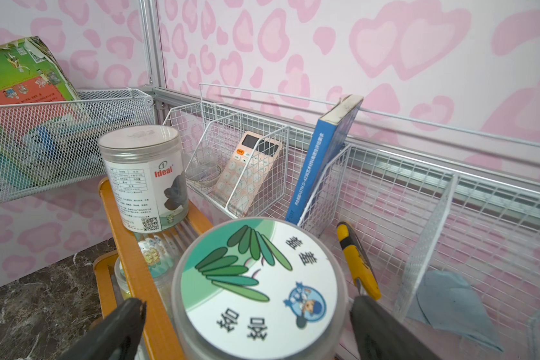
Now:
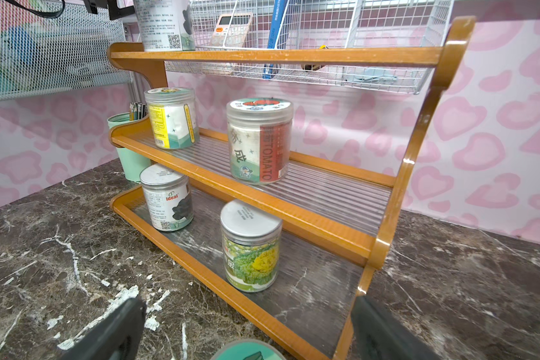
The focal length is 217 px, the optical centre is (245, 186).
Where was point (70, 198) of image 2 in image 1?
[68, 288]
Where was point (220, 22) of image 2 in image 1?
[244, 142]
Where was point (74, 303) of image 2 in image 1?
out of view
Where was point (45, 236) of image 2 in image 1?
[20, 353]
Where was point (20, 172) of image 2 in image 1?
[39, 242]
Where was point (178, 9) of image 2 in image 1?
[157, 191]
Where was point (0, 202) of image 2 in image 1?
[15, 272]
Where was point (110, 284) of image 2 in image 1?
out of view
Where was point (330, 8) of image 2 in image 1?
[393, 172]
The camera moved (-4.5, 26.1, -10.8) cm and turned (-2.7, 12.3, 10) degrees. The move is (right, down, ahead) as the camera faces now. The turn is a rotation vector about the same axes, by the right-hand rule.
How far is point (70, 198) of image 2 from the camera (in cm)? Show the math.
Same point in image 1: (68, 288)
Lens distortion: small, but non-square pixels can throw off triangulation
Estimated depth ≈ 55.0 cm
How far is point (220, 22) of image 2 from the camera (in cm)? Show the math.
Same point in image 1: (244, 142)
Lens distortion: small, but non-square pixels can throw off triangulation
Estimated depth ≈ 49.1 cm
